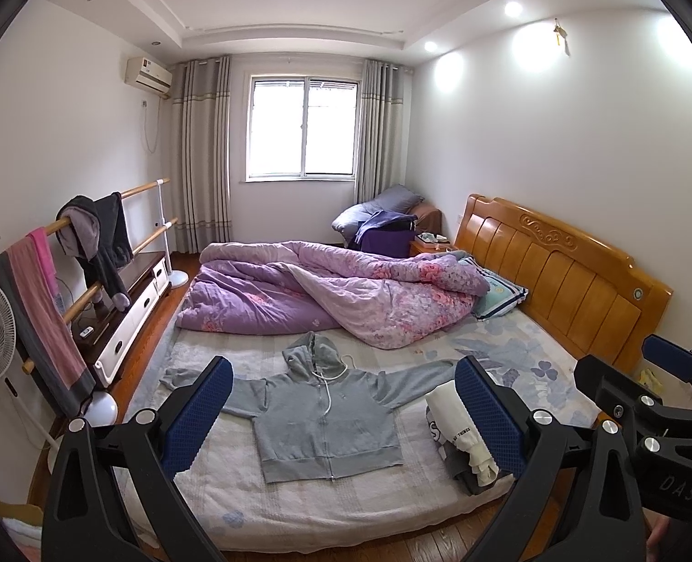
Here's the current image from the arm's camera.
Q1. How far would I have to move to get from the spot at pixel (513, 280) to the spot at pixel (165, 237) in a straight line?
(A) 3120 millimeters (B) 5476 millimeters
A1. (A)

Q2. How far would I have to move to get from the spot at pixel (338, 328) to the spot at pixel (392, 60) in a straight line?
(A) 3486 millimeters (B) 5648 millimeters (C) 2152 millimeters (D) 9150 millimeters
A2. (A)

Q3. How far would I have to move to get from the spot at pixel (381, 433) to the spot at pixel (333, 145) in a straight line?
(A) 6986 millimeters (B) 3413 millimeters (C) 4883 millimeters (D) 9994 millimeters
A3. (B)

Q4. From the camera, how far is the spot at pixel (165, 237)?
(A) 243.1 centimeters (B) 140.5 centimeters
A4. (A)

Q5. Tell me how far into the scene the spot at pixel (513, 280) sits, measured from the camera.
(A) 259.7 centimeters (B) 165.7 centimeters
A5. (B)

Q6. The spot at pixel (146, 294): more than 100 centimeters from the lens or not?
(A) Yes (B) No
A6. (A)

